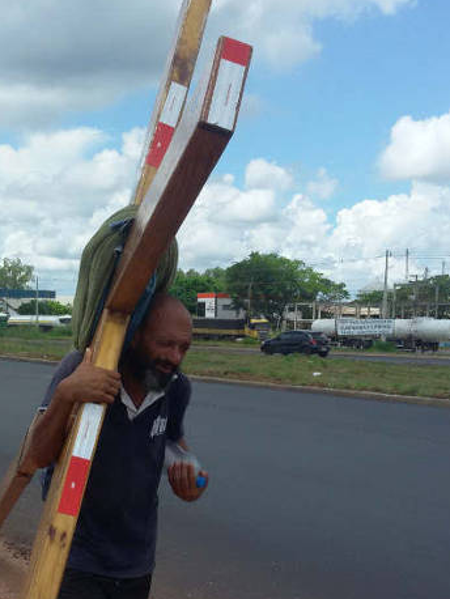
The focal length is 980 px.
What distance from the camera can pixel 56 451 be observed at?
279 centimetres

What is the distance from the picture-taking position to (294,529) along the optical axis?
24.2ft

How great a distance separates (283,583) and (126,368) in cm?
347

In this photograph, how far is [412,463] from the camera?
10884 millimetres

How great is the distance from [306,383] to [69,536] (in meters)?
20.2

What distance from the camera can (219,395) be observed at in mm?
19956

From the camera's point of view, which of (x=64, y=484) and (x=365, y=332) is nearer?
(x=64, y=484)

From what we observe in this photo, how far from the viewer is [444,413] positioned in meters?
17.0

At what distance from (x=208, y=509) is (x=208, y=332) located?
63.7 metres

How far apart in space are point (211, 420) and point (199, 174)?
1286cm

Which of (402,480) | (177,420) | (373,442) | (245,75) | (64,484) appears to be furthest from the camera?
(373,442)

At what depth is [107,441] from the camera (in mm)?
2846

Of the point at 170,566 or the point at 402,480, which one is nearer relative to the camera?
the point at 170,566

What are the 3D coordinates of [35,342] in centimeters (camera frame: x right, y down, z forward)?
(-1026, 230, 5265)

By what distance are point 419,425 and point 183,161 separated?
43.9 feet

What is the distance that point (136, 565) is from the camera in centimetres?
285

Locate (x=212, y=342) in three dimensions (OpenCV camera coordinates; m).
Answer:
(-0.90, 3.06, 70.13)

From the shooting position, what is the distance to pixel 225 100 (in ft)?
6.55

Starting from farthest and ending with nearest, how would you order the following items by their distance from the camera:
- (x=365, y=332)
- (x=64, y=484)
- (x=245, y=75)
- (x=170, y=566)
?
(x=365, y=332), (x=170, y=566), (x=64, y=484), (x=245, y=75)

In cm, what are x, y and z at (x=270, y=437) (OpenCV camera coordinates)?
(60, 182, 1286)

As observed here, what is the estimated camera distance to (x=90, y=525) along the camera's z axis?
283cm

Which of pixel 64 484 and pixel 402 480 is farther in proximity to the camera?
pixel 402 480

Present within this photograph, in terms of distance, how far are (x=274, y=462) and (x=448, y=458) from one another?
2.18m
